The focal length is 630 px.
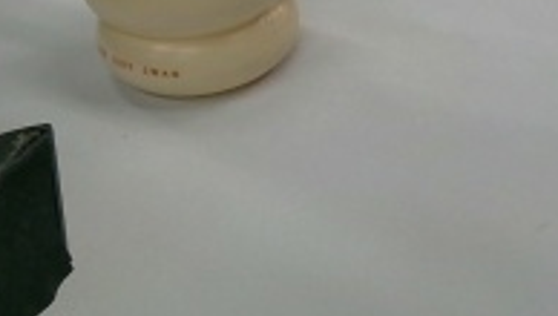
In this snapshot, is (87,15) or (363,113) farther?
(87,15)

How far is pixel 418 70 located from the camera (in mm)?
302

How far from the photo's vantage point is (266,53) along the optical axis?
297 mm

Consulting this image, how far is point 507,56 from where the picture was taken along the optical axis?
0.305m

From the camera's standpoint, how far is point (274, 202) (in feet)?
0.801

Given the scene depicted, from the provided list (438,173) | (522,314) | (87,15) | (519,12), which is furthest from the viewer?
(87,15)

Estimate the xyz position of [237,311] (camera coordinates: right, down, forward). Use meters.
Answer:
(-0.013, 0.050, 0.209)

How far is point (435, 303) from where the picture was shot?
203 mm

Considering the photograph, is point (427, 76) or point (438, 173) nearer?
point (438, 173)

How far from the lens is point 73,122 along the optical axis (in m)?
0.294

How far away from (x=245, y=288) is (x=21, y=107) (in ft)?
0.533

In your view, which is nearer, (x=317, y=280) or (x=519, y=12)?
(x=317, y=280)

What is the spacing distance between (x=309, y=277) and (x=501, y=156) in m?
0.096

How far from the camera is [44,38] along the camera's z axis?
1.180 feet

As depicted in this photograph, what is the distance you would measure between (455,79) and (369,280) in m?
0.125

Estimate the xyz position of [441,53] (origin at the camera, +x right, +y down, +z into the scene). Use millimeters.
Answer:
(82, -53, 312)

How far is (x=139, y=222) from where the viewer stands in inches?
9.53

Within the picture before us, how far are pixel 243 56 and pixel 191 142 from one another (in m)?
0.047

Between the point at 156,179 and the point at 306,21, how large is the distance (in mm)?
139

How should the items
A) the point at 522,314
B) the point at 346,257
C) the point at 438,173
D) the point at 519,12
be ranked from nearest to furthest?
the point at 522,314 < the point at 346,257 < the point at 438,173 < the point at 519,12

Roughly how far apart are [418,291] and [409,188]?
0.048 metres

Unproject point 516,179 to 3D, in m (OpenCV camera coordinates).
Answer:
(0.092, 0.008, 0.241)

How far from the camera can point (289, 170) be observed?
0.256 metres
